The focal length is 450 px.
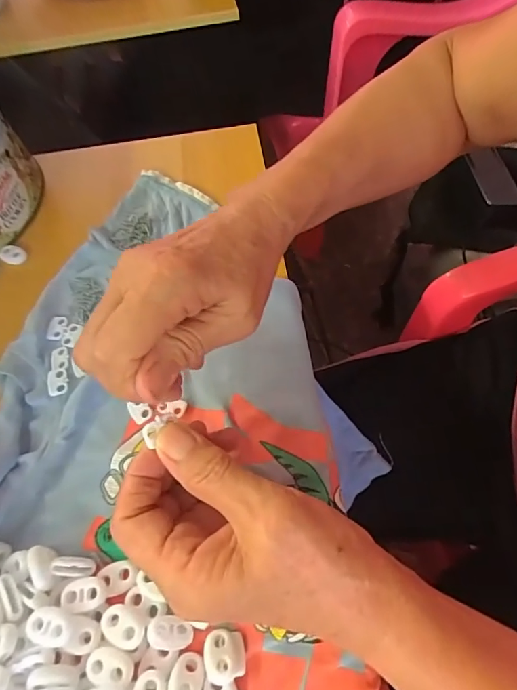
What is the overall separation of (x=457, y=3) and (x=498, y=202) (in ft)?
0.954

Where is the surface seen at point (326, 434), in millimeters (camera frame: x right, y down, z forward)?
(42, 55, 278)

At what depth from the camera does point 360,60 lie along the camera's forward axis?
1.998 ft

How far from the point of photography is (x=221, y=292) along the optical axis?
0.212 m

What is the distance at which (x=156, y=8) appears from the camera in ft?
2.078

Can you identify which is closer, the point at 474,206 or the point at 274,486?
the point at 274,486

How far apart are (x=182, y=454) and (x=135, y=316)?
0.066m

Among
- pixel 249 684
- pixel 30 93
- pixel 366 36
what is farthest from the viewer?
pixel 30 93

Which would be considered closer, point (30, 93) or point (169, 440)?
point (169, 440)

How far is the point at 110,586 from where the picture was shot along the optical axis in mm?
243

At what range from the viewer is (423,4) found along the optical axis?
585 millimetres

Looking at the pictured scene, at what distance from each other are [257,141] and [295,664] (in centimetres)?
41.1

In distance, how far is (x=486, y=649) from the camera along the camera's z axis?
0.196 meters

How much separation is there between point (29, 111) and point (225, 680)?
0.857 metres

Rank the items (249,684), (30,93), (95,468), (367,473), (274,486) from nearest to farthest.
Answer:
(274,486), (249,684), (95,468), (367,473), (30,93)

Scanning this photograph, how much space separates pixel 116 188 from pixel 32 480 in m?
0.287

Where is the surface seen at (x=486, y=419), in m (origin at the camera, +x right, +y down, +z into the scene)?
(0.193, 0.063, 0.376)

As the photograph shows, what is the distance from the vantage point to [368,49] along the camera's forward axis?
59.9cm

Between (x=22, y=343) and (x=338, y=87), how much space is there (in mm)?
574

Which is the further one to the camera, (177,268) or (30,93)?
(30,93)

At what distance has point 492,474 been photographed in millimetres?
371

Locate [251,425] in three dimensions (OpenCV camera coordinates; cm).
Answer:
(-0.4, 5.0, 28.0)

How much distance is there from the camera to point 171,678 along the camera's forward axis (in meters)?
0.218
